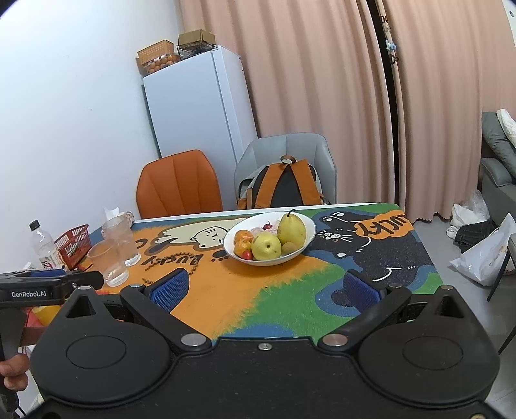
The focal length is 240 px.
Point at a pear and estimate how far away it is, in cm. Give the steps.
Location: (291, 228)
Endpoints: (278, 225), (305, 234)
Apparent size = √((305 − 278)² + (234 − 225)²) = 28 px
Real size ≈ 5.8 cm
Distance = focal length × real size / apparent size = 240 × 5.8 / 28 = 49.7 cm
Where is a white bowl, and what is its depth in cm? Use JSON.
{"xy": [264, 219], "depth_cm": 61.4}
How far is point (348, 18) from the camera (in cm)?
118.5
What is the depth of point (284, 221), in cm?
48.0
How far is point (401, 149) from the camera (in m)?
1.480
